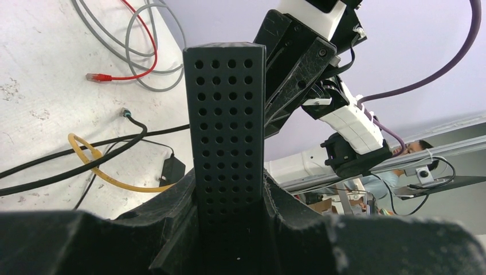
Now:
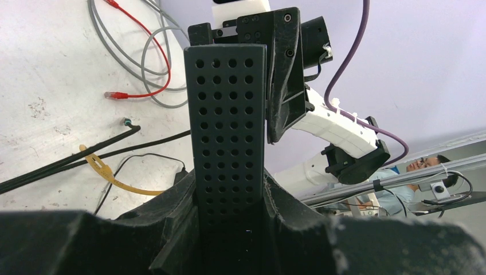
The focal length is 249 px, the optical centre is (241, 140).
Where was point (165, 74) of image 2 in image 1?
[152, 55]
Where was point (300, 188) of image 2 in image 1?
[291, 174]
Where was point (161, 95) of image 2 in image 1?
[148, 78]
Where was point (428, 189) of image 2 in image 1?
[413, 174]
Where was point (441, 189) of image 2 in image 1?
[426, 174]
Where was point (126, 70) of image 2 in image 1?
[109, 50]
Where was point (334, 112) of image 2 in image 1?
moved
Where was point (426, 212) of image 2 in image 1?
[411, 196]
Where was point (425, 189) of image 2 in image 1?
[410, 174]
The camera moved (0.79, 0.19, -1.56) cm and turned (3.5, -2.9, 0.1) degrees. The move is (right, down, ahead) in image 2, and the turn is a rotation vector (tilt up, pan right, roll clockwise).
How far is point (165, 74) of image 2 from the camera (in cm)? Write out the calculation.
In image 1: (152, 55)
Lens distortion: small
Without the rotation = (152, 55) rotated by (-3.5, 2.9, -0.1) degrees = (167, 73)
Shift in x = 167 − 165 = 2 px, too small to triangulate
Depth by eye ≈ 69.7 cm
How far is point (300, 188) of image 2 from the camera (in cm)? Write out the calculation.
In image 1: (291, 174)
Lens distortion: small
Without the rotation = (291, 174) rotated by (-3.5, 2.9, -0.1) degrees = (305, 190)
Shift in x = 305 − 300 = 5 px, too small to triangulate
Depth by eye ≈ 59.3 cm
